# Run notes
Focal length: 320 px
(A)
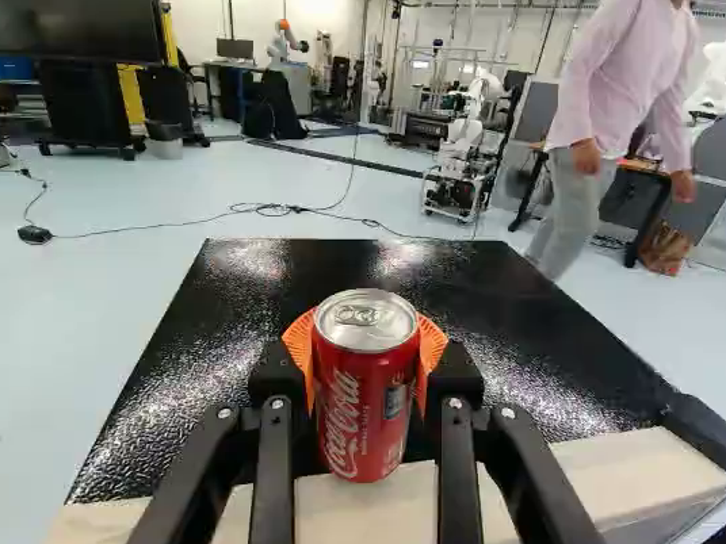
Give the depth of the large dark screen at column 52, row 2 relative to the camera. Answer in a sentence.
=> I'd estimate 8.5 feet.
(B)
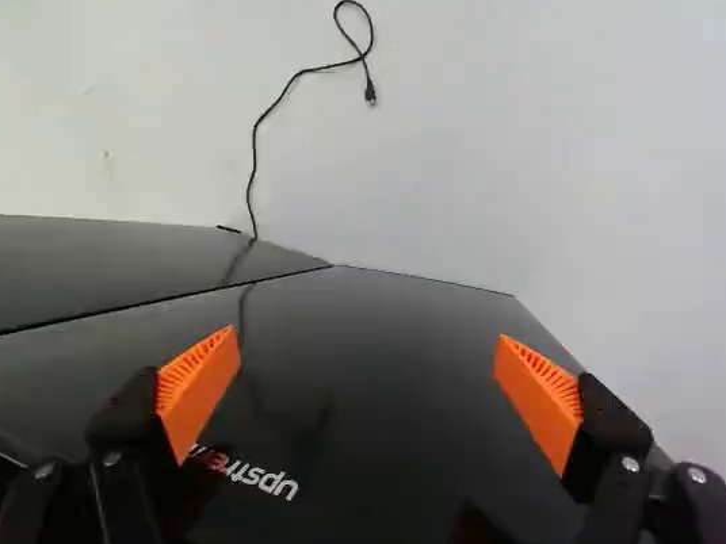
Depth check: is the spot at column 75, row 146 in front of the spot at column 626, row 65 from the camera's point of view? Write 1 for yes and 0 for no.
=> 0
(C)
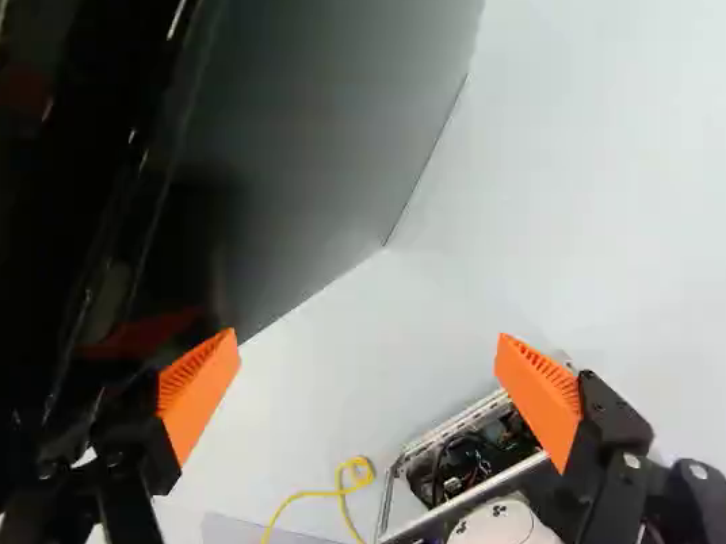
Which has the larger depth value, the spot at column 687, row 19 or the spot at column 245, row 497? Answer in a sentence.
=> The farther one is the spot at column 245, row 497.
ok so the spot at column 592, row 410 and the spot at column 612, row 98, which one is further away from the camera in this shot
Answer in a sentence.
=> The spot at column 612, row 98 is more distant.
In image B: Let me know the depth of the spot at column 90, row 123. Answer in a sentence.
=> It's about 3.7 feet away.
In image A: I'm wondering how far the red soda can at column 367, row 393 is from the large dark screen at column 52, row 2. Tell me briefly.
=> Looks like 13.9 feet.
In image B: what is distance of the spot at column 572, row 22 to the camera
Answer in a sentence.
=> The depth is 2.3 feet.
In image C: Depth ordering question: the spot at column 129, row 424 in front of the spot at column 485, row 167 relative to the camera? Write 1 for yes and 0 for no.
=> 1
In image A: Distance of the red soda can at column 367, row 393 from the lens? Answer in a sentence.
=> The red soda can at column 367, row 393 sits about 0.5 feet away.
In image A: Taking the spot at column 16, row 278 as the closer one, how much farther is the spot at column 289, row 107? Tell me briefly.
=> About 11.5 feet.
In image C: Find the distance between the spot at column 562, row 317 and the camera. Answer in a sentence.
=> I'd say 2.6 feet.
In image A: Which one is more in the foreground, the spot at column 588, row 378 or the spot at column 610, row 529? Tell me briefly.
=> Going with the spot at column 610, row 529.
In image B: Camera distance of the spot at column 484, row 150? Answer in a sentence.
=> I'd say 2.6 feet.
